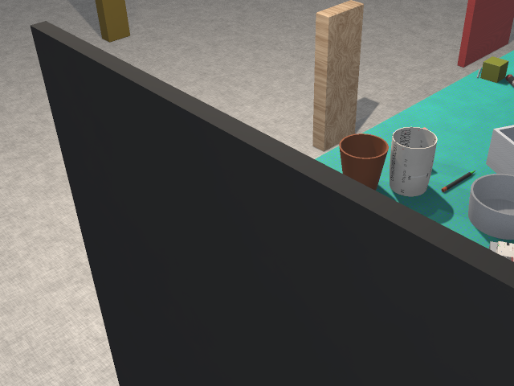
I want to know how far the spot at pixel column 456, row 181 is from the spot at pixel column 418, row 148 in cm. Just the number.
9.1
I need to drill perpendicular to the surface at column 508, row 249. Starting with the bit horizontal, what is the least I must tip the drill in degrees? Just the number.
81
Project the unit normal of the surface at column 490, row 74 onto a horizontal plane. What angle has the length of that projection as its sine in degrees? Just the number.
90
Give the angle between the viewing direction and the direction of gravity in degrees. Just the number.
55
